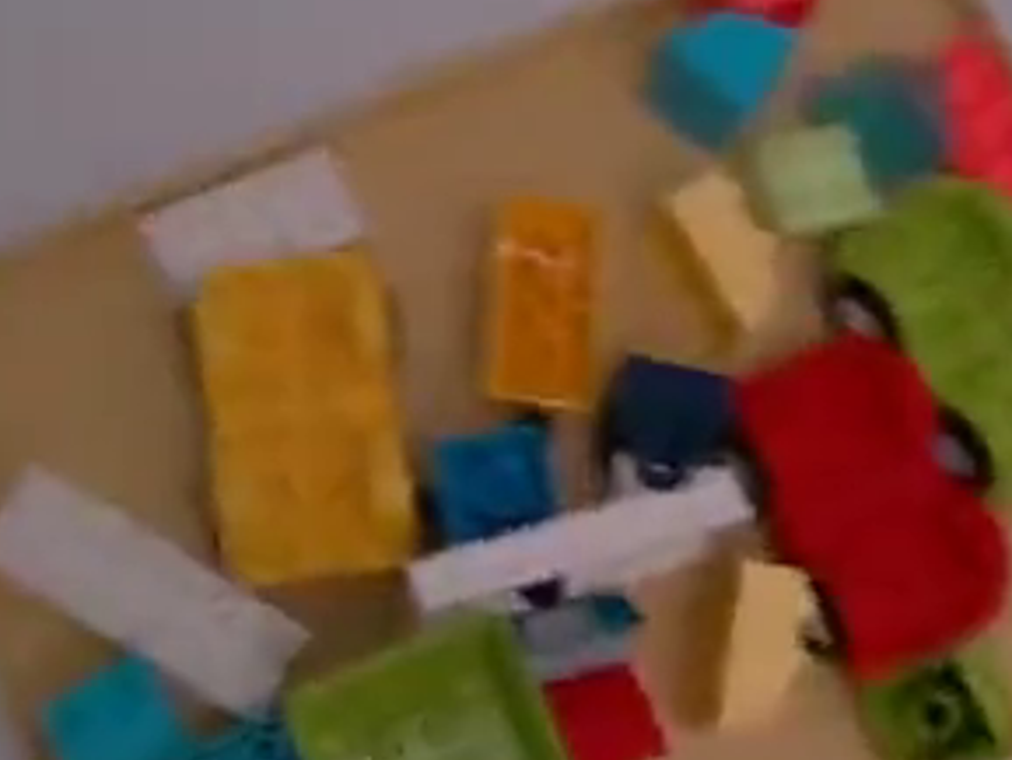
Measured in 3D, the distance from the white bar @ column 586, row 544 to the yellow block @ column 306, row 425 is 3.4 inches.
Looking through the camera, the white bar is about 14.8 inches away.
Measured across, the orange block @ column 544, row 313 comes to 1.4 inches.
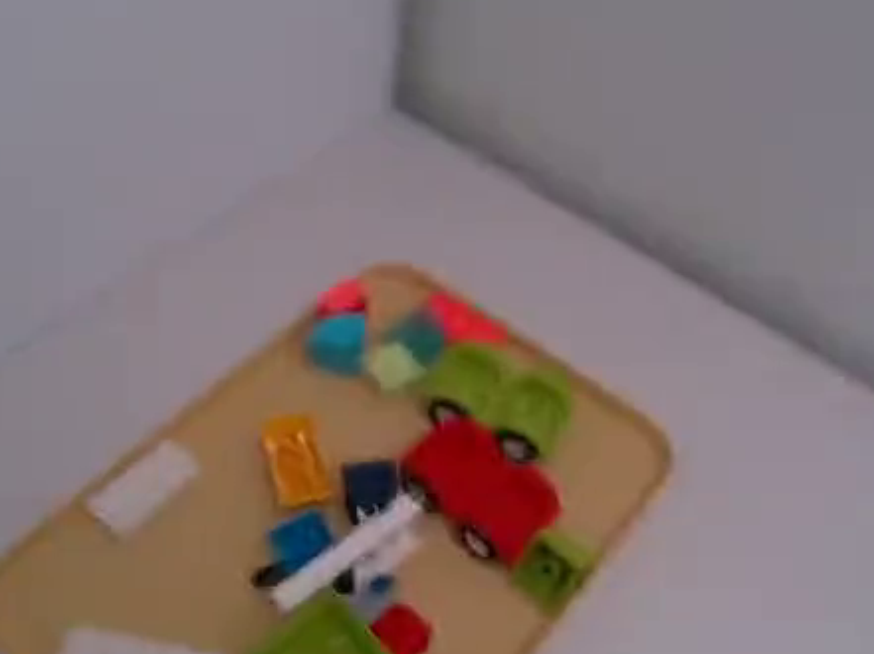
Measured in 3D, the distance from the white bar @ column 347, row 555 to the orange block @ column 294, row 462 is 3.2 inches.
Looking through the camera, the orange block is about 18.7 inches away.
